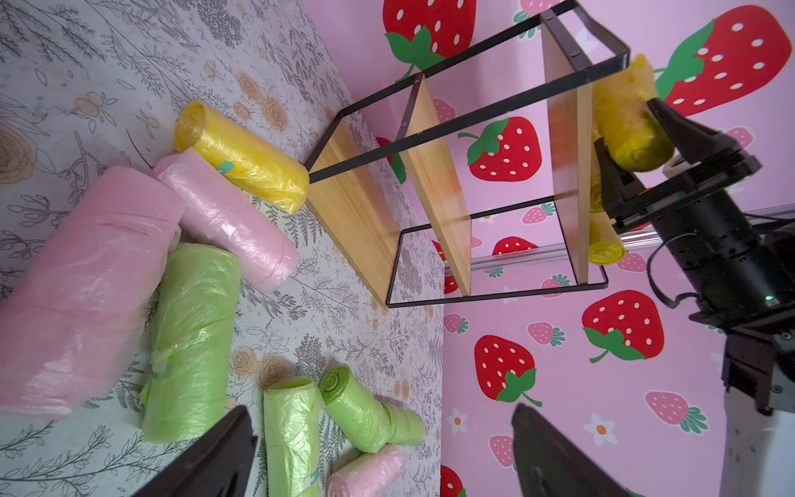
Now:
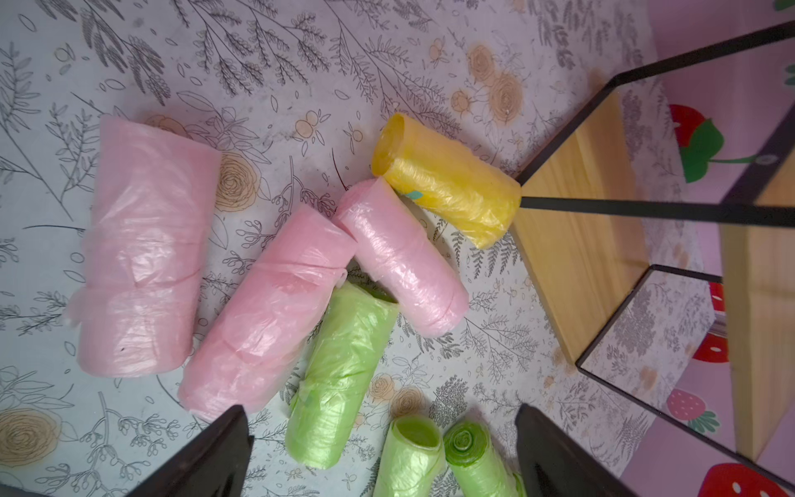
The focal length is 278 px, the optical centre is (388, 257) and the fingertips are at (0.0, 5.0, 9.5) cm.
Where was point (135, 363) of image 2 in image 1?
out of view
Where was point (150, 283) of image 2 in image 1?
out of view
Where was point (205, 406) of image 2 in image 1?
[23, 390]
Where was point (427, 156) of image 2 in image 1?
[230, 133]
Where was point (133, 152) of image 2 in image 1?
out of view
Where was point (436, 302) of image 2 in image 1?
[271, 250]
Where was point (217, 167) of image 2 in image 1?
out of view
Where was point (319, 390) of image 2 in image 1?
[180, 351]
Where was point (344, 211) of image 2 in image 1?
[162, 172]
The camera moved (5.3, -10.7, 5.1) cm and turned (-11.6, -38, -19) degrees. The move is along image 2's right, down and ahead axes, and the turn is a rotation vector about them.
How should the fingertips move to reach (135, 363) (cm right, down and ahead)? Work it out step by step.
Same point in image 1: out of view, so can't triangulate
Depth ≈ 15.8 cm
Right of the camera ≈ -14.4 cm
Down from the camera ≈ 5.6 cm
Offset = (right, down, depth) - fingertips = (-14.4, 5.6, 15.8) - (0.0, 5.0, 9.5) = (-14.4, 0.6, 6.3) cm
Would the fingertips close on that exact spot? no
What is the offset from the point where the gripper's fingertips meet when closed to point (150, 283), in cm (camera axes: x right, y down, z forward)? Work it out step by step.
Same point in image 1: out of view, so can't triangulate
Depth ≈ 15.3 cm
Right of the camera ≈ -13.0 cm
Down from the camera ≈ 1.3 cm
Offset = (right, down, depth) - fingertips = (-13.0, 1.3, 15.3) - (0.0, 5.0, 9.5) = (-13.0, -3.7, 5.8) cm
Would the fingertips close on that exact spot? no
